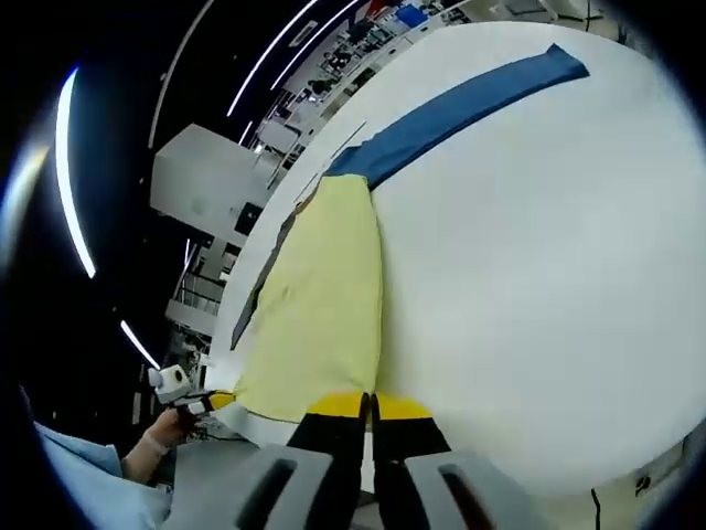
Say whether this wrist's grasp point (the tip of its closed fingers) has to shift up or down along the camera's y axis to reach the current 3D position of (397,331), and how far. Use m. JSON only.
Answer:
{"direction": "up", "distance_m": 0.022}

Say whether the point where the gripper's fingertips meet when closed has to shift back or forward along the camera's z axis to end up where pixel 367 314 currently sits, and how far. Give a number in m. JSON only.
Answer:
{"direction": "forward", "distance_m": 0.042}

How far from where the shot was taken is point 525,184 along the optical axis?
11.0 cm

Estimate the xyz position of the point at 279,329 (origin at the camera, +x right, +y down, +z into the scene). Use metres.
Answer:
(-0.116, 0.066, 0.297)

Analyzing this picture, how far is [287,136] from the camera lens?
6.464 feet

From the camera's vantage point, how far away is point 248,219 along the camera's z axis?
8.120 feet

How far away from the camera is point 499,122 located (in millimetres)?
139

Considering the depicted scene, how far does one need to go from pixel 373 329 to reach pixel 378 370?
0.095 ft

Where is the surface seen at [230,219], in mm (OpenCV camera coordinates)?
(-1762, -810, 2599)

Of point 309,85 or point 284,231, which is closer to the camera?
point 284,231

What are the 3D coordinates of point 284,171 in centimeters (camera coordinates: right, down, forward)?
(-96.9, -131.1, 245.0)

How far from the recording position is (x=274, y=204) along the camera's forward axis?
37.02 inches

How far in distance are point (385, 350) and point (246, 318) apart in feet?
1.66

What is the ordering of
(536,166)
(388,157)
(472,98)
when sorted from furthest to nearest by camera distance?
(388,157) → (472,98) → (536,166)

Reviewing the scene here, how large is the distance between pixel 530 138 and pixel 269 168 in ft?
8.89

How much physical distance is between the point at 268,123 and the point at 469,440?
262.6cm

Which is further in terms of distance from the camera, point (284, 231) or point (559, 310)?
point (284, 231)

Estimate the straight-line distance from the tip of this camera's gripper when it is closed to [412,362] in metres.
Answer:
0.02

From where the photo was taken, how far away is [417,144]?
22.1cm

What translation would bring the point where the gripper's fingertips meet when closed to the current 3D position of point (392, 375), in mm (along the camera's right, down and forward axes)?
(6, 5, 12)

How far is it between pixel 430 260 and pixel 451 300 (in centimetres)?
3.6

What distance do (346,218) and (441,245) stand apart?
137 millimetres

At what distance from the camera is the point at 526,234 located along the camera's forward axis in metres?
0.10

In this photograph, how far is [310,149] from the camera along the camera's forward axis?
0.85 metres

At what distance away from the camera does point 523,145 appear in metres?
0.12

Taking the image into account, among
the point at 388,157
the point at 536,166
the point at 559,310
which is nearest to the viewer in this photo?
the point at 559,310

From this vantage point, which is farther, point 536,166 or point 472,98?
point 472,98
